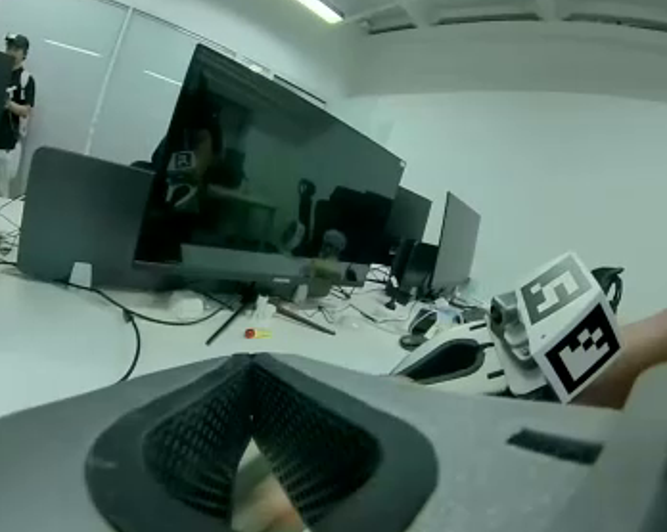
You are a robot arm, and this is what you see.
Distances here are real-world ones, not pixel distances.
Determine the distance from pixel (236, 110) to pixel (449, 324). Approx. 0.957 m.
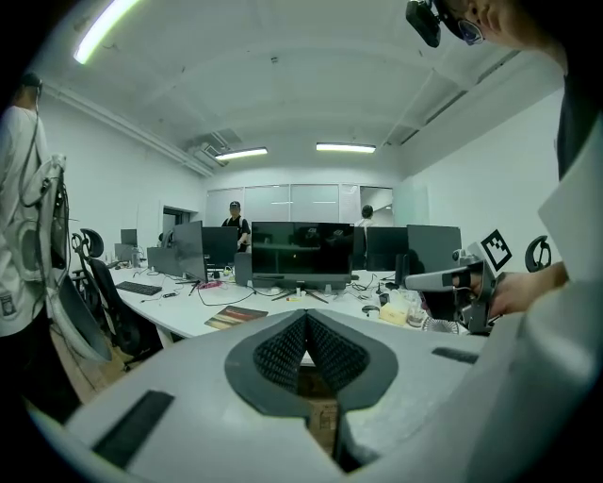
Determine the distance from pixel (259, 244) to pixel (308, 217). Approx. 2.614 m.
